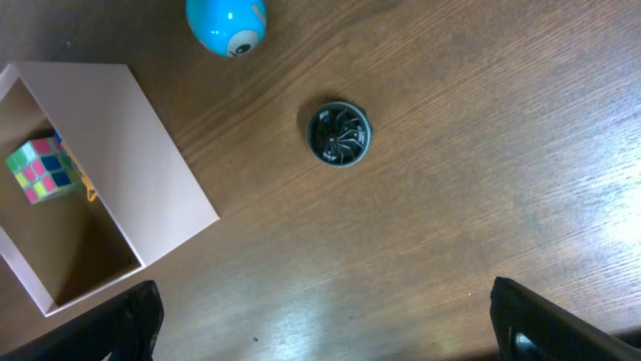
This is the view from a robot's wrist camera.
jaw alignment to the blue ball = 6.5 cm left, then 7.8 cm up.
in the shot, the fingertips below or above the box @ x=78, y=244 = Below.
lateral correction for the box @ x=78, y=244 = Left.
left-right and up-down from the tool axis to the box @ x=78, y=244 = 29.3 cm left, then 16.3 cm down.
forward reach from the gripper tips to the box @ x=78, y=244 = 25.0 cm.
